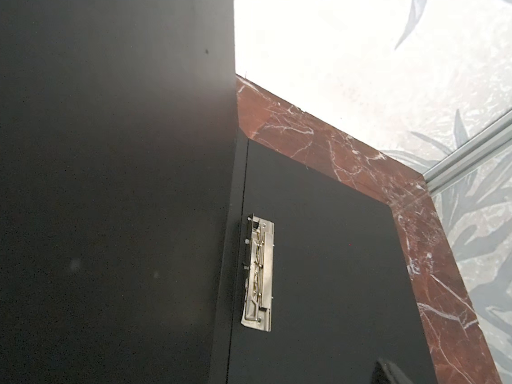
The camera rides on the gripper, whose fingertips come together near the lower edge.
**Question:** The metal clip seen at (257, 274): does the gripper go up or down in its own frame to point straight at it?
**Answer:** down

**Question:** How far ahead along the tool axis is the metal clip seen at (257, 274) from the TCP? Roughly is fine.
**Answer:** ~14 centimeters

